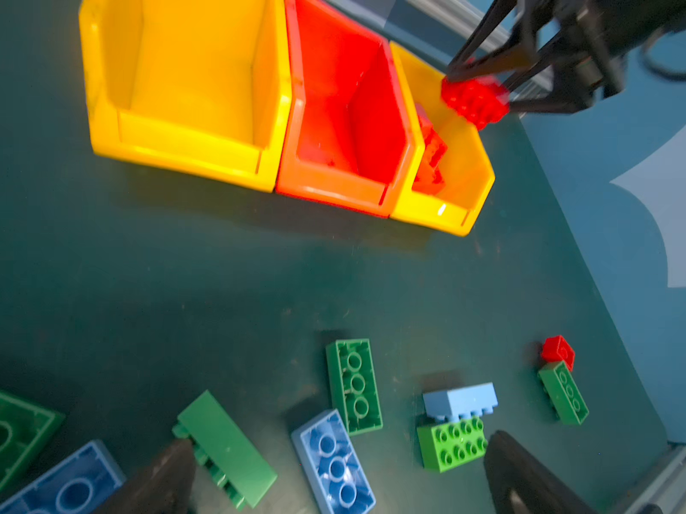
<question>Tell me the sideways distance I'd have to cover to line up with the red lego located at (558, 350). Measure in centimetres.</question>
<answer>Maybe 29.4 centimetres to the right.</answer>
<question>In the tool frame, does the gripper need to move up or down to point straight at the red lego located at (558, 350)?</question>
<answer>To aim directly at the red lego located at (558, 350), the end effector must shift, in its own frame, down.</answer>
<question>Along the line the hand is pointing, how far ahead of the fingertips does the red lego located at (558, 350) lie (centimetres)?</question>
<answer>The red lego located at (558, 350): 23.2 centimetres.</answer>
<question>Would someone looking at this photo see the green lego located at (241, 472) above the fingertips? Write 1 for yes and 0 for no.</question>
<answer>0.</answer>
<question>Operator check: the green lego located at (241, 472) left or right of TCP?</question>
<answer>From what I can see, left.</answer>
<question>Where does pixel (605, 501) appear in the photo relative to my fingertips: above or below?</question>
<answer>Pixel (605, 501) appears below the fingertips in the photo.</answer>
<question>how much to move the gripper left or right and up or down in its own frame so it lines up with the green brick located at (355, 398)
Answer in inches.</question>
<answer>It's 0.7 inches to the right and 3.3 inches down.</answer>
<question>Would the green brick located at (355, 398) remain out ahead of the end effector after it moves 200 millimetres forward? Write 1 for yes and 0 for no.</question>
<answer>0</answer>
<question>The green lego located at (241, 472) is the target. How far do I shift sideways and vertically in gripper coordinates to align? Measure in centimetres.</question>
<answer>To center the green lego located at (241, 472) on the tool axis, the gripper moves 5.1 centimetres to the left and 7.1 centimetres down.</answer>
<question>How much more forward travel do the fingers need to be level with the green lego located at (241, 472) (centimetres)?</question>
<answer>3.7 centimetres more.</answer>
